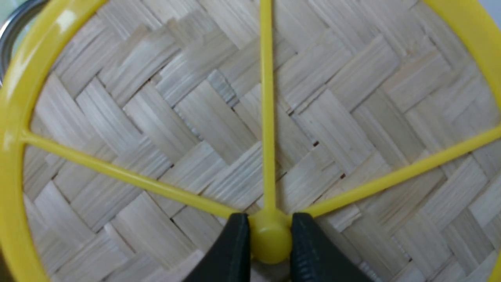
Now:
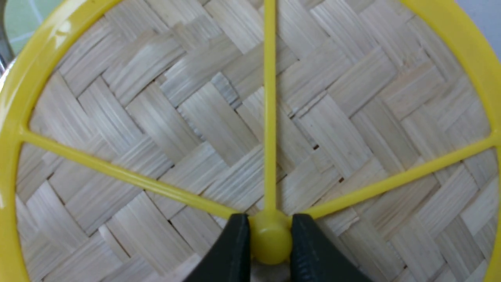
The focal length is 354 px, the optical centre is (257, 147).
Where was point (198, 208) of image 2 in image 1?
moved
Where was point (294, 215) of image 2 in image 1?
on the gripper
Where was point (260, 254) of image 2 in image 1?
on the gripper
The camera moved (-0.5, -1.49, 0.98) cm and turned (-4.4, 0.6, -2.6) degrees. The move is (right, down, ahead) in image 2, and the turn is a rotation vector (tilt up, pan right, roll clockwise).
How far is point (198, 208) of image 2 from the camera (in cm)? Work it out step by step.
In image 1: it moved, so can't triangulate
Depth by eye ≈ 11.5 cm
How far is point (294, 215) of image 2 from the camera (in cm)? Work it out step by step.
In image 1: it moves with the camera, so can't triangulate
Depth by eye ≈ 11.2 cm
